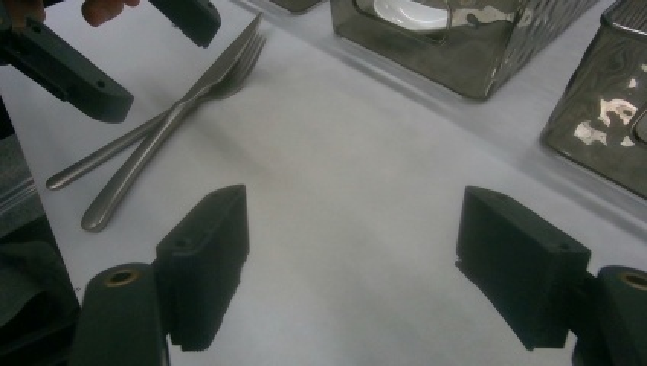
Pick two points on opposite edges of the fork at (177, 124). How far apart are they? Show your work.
Physical size ≈ 20.3 cm
Opposite edges: (81, 222), (263, 38)
Size in the image = √((263 − 81)² + (222 − 38)²) = 259 px
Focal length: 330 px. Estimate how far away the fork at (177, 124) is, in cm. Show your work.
Distance from the camera = focal length × physical size / size in the image = 330 × 20.3 / 259 = 25.9 cm
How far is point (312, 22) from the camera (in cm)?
31.1
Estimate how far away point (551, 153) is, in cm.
19.5
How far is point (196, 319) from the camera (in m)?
0.070
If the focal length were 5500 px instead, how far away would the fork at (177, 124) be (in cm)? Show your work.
Distance from the camera = focal length × physical size / size in the image = 5500 × 20.3 / 259 = 431.1 cm
